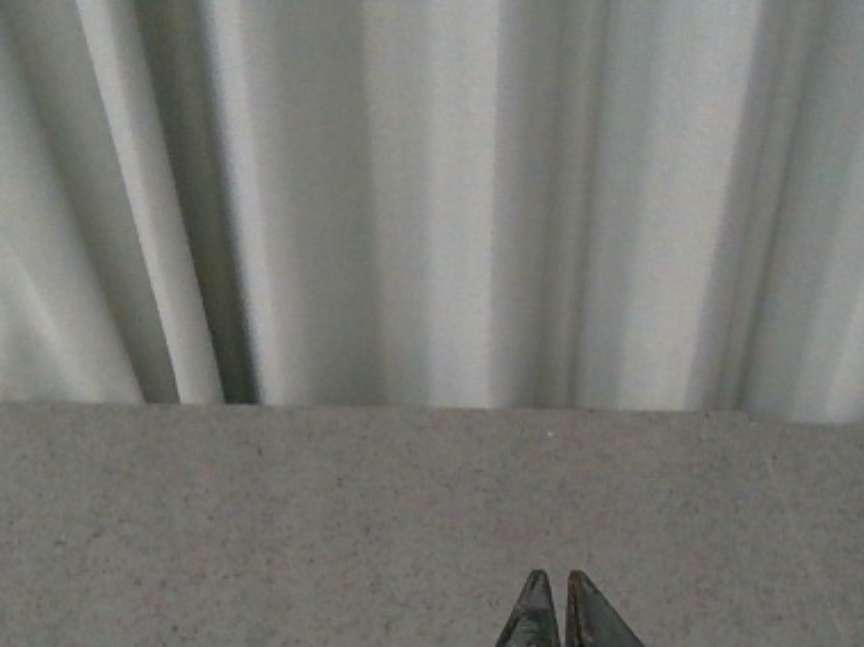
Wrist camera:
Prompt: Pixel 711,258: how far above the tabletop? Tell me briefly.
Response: Pixel 711,258 is 11.2 centimetres above the tabletop.

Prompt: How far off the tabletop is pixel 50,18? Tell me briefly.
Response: Measured up from the tabletop, pixel 50,18 is at 24.5 centimetres.

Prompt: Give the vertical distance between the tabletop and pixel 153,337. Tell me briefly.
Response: Relative to the tabletop, the height of pixel 153,337 is 4.1 centimetres.

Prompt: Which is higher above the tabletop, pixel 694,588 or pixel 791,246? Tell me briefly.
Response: Of pixel 694,588 and pixel 791,246, pixel 791,246 is higher.

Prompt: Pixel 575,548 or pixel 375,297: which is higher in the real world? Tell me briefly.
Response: Of pixel 575,548 and pixel 375,297, pixel 375,297 is higher.

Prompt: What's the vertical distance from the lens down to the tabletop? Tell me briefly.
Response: The camera is 34.1 centimetres above the tabletop.

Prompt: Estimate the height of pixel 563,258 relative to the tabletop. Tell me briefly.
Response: Pixel 563,258 is 9.4 centimetres above the tabletop.

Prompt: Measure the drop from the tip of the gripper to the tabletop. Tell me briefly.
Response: The fingertips are 26.8 centimetres off the tabletop.

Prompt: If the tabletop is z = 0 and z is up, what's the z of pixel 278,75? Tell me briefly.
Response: Pixel 278,75 is 21.6 centimetres above the tabletop.

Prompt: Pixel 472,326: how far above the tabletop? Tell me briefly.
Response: Relative to the tabletop, the height of pixel 472,326 is 5.7 centimetres.

